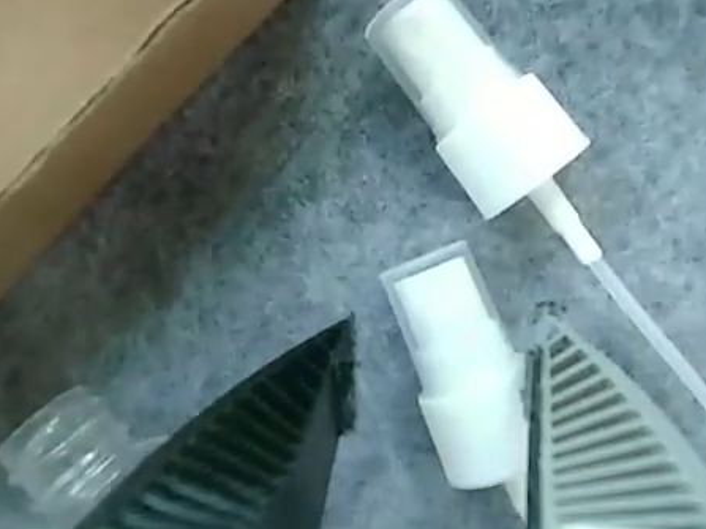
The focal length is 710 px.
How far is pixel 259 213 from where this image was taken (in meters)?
0.14

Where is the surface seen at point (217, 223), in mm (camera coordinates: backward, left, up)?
(-143, 27, 8)

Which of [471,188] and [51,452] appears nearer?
[471,188]

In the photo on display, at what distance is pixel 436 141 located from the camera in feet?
0.46

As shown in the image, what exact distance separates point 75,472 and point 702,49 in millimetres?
150

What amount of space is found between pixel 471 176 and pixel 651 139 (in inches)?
1.60

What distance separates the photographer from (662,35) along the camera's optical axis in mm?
136

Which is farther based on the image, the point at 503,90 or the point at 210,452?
the point at 503,90

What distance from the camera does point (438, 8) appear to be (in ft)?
0.41

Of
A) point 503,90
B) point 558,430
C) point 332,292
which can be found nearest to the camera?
point 558,430

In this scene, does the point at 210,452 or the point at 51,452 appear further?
the point at 51,452

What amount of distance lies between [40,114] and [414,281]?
0.267ft

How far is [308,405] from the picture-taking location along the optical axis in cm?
11.2

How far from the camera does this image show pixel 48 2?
142 mm

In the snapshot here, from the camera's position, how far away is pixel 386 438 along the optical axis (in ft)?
0.47

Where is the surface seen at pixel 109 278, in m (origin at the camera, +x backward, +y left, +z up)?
(-0.145, 0.049, -0.003)

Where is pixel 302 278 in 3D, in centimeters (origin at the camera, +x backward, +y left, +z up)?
(-14.3, 1.0, -0.3)

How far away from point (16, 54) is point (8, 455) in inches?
3.17

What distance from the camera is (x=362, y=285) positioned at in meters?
0.14

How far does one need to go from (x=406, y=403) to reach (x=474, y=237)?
0.117 ft

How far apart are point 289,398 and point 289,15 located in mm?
75

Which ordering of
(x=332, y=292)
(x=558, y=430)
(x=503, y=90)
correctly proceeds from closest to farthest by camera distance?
(x=558, y=430)
(x=503, y=90)
(x=332, y=292)

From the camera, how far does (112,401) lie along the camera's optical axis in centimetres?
14.7
